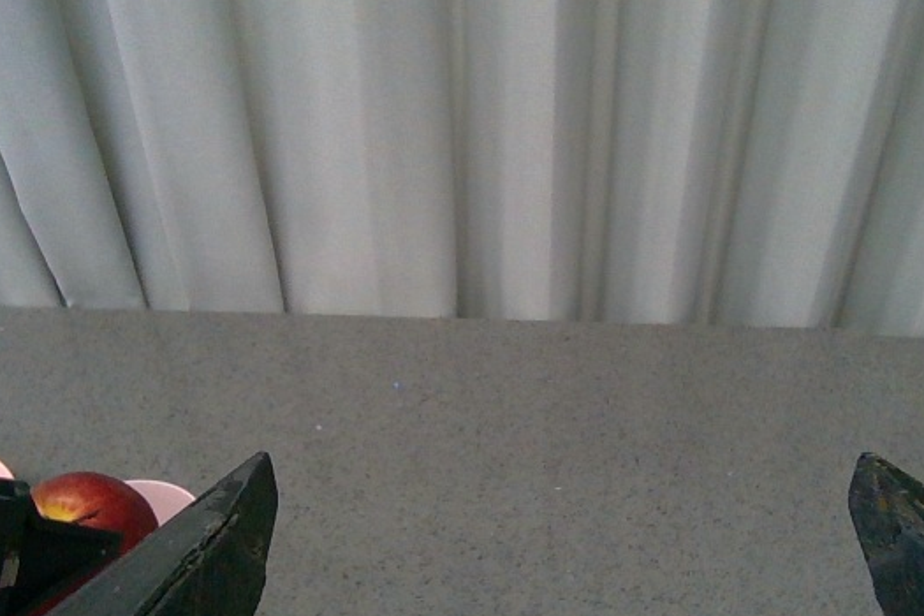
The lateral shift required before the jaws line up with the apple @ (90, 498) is 21 cm to the left.
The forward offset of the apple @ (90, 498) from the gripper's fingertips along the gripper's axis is 18 cm.
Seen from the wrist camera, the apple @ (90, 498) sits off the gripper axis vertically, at 18 cm down.
